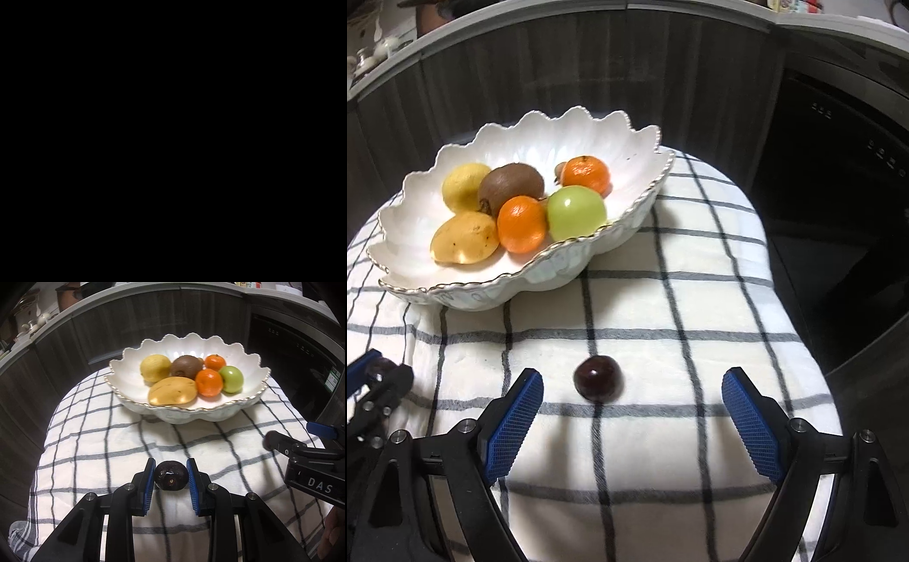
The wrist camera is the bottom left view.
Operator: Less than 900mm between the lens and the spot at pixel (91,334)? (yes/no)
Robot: yes
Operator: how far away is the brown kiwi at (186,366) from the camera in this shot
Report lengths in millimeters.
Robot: 205
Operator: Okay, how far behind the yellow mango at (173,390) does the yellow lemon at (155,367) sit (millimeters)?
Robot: 30
